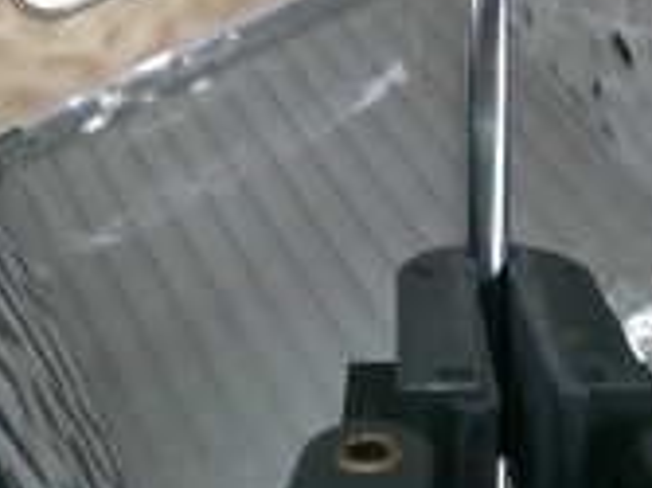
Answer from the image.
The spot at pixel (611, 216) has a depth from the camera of twenty-one centimetres.
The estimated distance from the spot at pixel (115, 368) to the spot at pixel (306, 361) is five centimetres.
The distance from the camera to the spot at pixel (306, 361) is twenty-one centimetres.
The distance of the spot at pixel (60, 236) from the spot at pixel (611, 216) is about fifteen centimetres.
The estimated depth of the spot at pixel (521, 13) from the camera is twenty-three centimetres.
